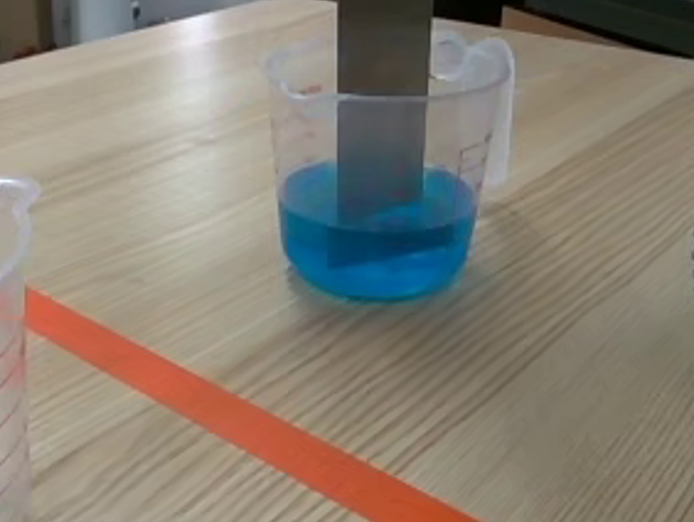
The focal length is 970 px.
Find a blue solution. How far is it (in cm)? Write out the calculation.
Location: (402, 252)
Edge pixels: (280, 228), (472, 237)
Span in pixels = sqrt((472 - 280)^2 + (237 - 228)^2) = 192 px
Actual span: about 7.4 cm
Depth = focal length * actual span / span in pixels = 970 * 7.4 / 192 = 37.4 cm
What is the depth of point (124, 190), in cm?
48.6
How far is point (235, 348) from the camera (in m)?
0.35
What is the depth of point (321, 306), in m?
0.37
